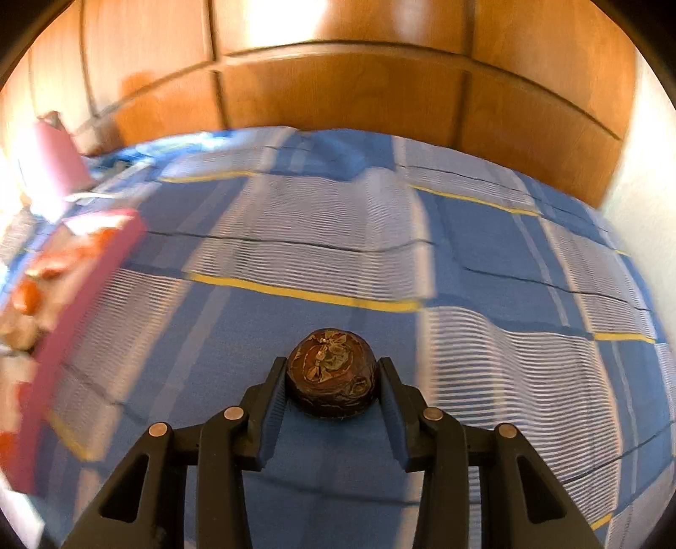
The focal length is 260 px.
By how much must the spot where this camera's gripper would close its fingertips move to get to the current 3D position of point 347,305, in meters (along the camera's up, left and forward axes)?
(0.030, -0.007, 0.027)

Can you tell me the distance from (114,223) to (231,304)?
0.198 meters

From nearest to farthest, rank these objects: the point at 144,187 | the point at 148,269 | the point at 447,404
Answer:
the point at 447,404 < the point at 148,269 < the point at 144,187

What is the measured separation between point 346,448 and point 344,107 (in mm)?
411

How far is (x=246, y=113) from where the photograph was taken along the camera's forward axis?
0.338 m

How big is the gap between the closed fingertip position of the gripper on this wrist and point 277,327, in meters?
0.041

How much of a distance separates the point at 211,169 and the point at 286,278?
0.222 metres

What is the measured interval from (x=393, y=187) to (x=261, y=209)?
120mm

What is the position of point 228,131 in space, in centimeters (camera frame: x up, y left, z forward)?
(28.3, 18.2, 36.1)

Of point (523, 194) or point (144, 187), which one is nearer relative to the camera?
point (523, 194)

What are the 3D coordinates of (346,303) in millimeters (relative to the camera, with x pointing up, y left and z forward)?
(-5, -8, 158)

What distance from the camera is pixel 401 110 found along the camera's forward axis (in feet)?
1.006

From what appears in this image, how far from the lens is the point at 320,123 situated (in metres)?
0.342

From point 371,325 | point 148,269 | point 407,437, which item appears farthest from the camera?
point 148,269

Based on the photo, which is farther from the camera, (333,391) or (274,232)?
(274,232)

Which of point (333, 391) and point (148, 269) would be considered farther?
point (148, 269)

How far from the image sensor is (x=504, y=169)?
0.277 metres

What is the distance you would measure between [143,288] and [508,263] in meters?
0.295

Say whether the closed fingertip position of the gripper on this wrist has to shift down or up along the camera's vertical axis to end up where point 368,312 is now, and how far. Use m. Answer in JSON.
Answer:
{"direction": "up", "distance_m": 0.026}

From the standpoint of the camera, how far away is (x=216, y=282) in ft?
0.554

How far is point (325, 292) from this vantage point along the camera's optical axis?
0.535ft

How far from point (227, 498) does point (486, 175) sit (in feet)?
1.210

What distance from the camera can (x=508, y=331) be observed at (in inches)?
5.47

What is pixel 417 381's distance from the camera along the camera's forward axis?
0.402ft

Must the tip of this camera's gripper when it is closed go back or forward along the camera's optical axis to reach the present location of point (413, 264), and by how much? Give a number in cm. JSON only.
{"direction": "forward", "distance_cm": 3.4}

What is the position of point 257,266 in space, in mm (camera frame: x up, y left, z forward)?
(19, 53, 178)

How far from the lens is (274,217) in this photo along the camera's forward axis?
21.4 centimetres
